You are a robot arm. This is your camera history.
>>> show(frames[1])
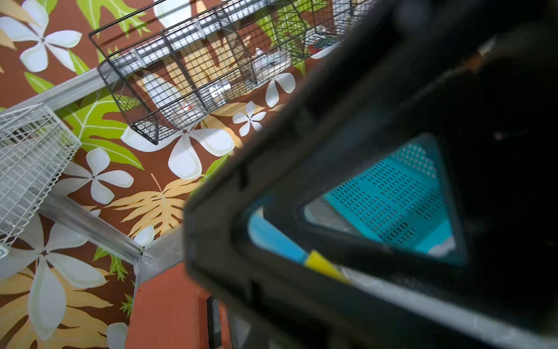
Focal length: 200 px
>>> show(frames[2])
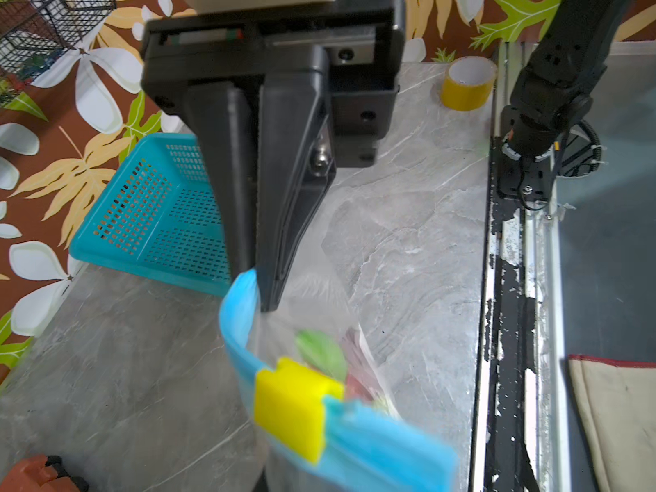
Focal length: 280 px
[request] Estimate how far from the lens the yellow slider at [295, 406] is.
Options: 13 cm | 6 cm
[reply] 6 cm
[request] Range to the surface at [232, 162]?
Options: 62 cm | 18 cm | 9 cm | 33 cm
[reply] 9 cm
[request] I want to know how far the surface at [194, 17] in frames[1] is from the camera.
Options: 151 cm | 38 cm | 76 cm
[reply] 38 cm
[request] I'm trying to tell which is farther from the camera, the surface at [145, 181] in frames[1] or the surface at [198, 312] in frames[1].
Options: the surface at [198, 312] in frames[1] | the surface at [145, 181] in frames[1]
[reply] the surface at [145, 181] in frames[1]
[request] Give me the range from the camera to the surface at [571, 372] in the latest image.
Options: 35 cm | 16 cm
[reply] 35 cm
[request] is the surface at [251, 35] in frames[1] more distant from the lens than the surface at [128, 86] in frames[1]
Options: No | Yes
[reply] Yes
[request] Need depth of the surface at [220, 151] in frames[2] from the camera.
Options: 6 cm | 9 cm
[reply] 9 cm
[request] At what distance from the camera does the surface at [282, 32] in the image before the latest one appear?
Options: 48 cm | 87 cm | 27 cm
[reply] 48 cm
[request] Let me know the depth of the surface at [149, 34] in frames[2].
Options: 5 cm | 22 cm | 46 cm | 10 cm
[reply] 10 cm
